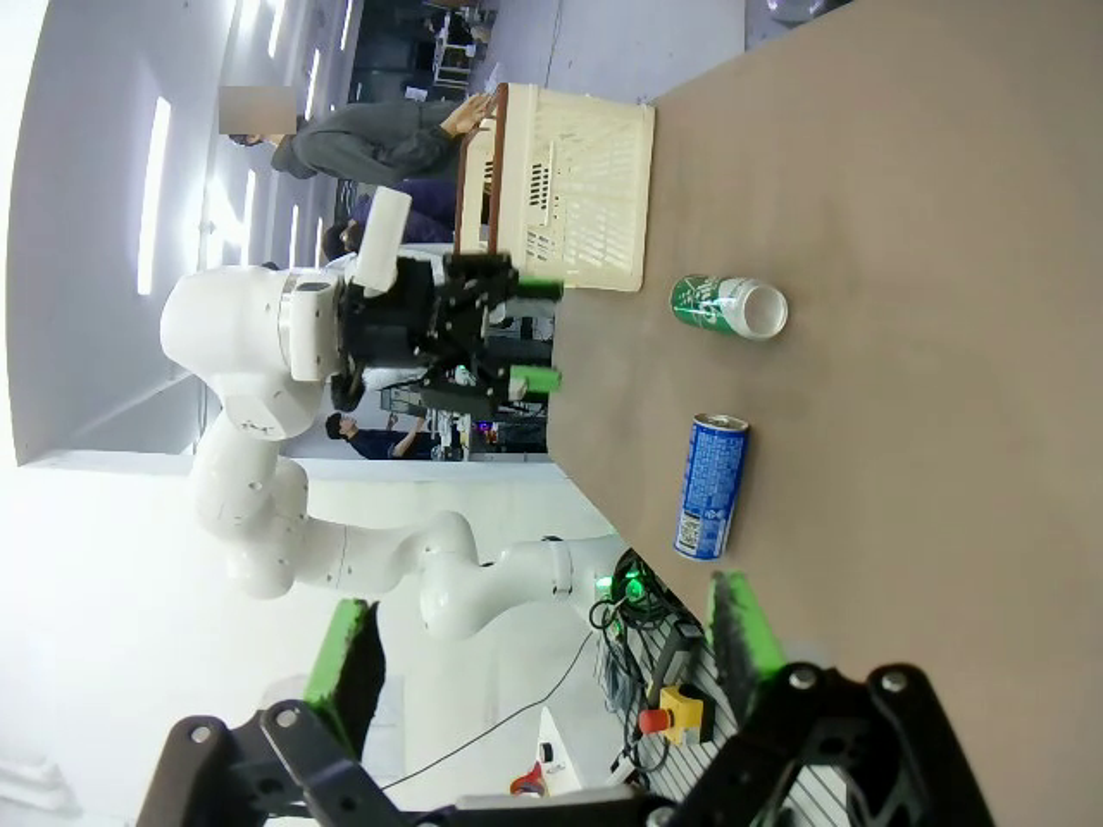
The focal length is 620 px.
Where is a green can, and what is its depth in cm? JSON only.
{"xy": [726, 302], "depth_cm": 50.3}
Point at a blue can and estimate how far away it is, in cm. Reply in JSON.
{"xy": [712, 485], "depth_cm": 55.0}
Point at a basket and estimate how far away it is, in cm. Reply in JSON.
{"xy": [562, 188], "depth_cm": 72.9}
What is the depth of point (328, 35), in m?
5.61
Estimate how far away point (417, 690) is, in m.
2.10
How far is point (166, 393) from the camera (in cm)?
319.1
